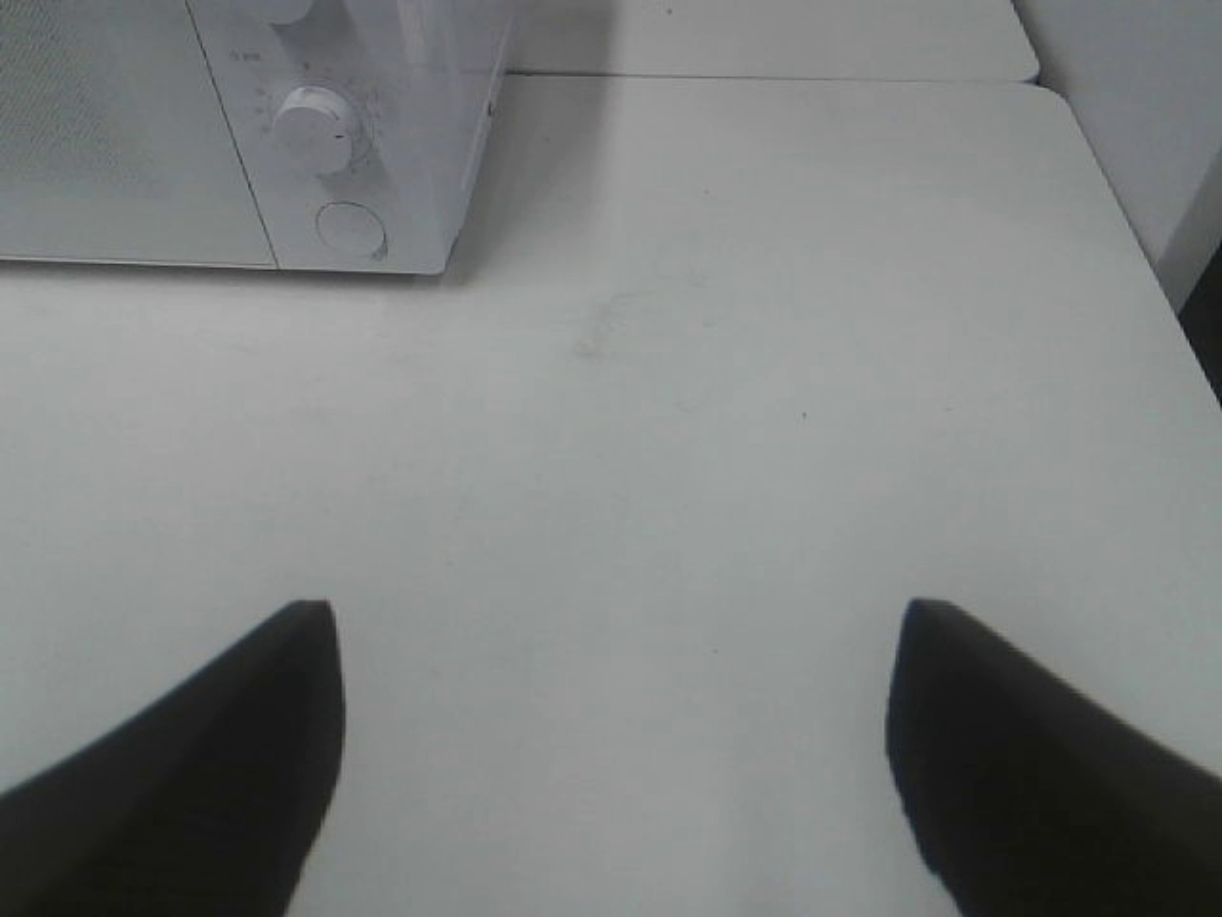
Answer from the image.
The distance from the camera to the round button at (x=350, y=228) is 50.2 centimetres.
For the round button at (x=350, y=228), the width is 3.5 centimetres.
